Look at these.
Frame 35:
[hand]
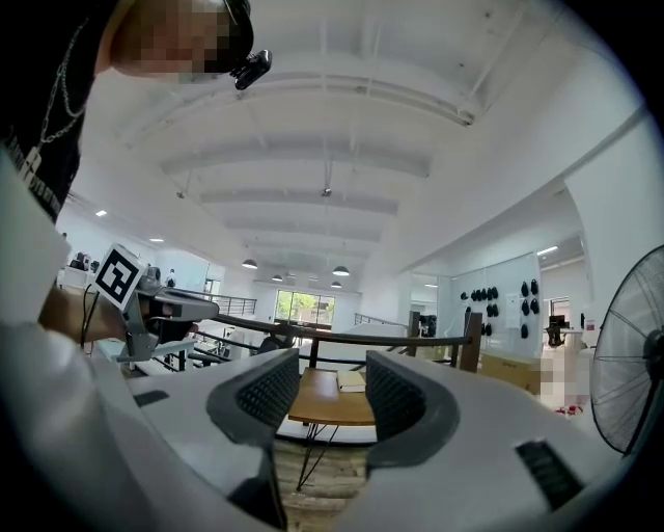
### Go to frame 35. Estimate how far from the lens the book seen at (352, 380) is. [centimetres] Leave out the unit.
87

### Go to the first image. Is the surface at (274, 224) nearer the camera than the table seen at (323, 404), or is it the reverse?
table seen at (323, 404)

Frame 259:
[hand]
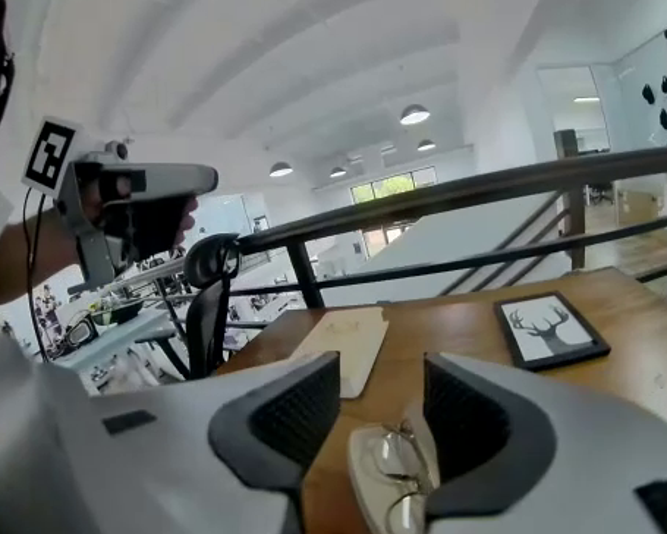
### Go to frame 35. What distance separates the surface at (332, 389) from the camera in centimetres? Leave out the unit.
81

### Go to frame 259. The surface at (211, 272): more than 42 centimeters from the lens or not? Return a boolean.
true

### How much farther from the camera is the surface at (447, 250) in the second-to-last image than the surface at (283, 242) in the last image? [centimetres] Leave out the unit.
114

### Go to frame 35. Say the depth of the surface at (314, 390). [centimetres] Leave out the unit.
78

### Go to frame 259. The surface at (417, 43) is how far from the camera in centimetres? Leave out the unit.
235

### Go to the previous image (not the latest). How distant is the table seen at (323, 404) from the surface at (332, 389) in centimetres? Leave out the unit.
18

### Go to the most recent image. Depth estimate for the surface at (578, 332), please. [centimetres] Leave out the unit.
22

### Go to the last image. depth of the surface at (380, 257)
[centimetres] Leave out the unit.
217

